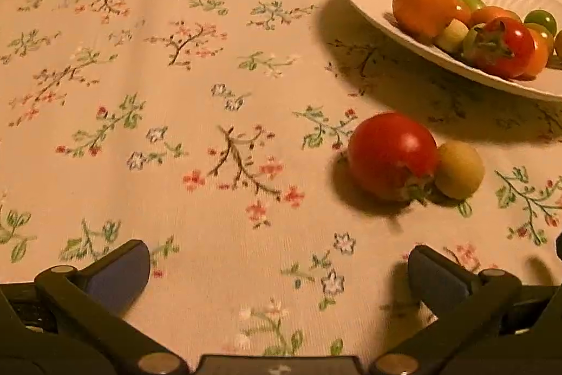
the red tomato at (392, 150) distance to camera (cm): 15.8
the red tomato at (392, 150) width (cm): 3.8
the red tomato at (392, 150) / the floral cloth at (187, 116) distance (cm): 10.7
